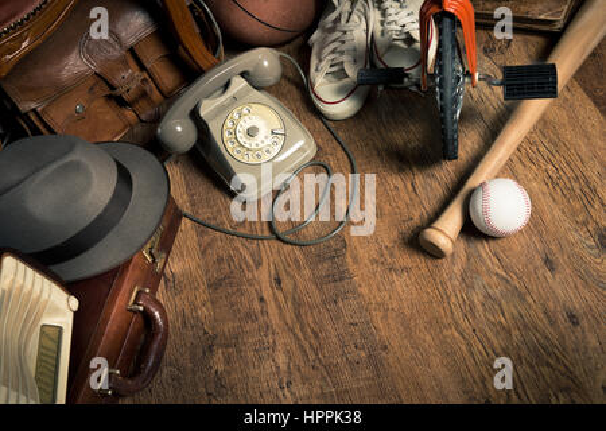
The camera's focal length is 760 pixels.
check: width of the rotary dial @ (253, 134) < 0.17 metres? True or false?
Answer:
true
Does the baseball @ (500, 208) stretch wider than 0.033 metres? True or false?
Answer:
true
Compute the depth of the black bicycle wheel @ (449, 84) in camera coordinates. (in metres)
Answer:
0.867 metres, roughly.
